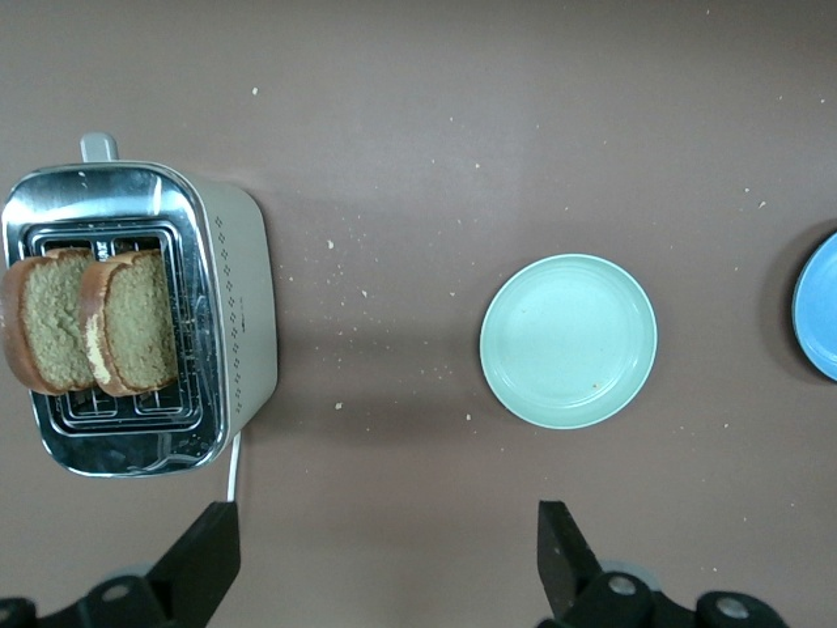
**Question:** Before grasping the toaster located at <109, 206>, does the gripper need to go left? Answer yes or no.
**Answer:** yes

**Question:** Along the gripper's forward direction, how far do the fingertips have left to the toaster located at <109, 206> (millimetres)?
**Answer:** Around 217 millimetres forward.

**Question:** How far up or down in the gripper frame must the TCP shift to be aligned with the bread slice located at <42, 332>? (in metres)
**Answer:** The gripper should go 0.036 metres up.

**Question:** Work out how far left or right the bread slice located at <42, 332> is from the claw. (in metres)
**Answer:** From here, 0.256 metres to the left.

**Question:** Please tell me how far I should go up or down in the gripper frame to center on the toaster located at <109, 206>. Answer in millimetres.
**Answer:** It's 127 millimetres up in the gripper's frame.

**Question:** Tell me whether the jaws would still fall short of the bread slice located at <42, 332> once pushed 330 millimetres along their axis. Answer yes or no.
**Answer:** no

